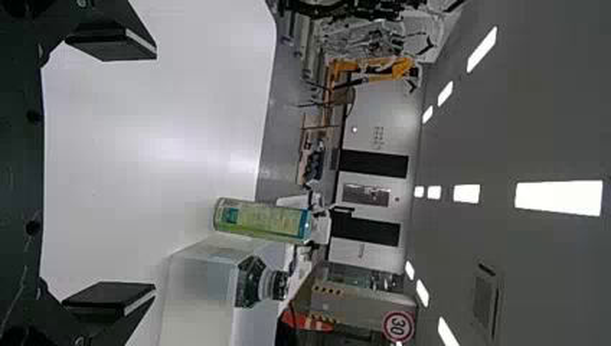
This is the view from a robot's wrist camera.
In camera coordinates, the dark bottle near <252, 281> has a depth of 40.1 cm.
Between the surface at <503, 245> and the bin near <195, 303>, the one that lies farther from the camera is the surface at <503, 245>.
The distance of the surface at <144, 261> from the dark bottle near <252, 281> is about 13.1 cm.
The distance between the lens and the surface at <536, 192> is 309.3 cm.
The surface at <192, 131> and the surface at <90, 189> differ in depth, and the closer of them is the surface at <90, 189>.
As the crow flies, the bin near <195, 303> to the surface at <577, 87> is 360.2 cm.
Looking at the surface at <144, 261> and the surface at <520, 325>, the one further back is the surface at <520, 325>.
The depth of the surface at <577, 87> is 275.1 cm.
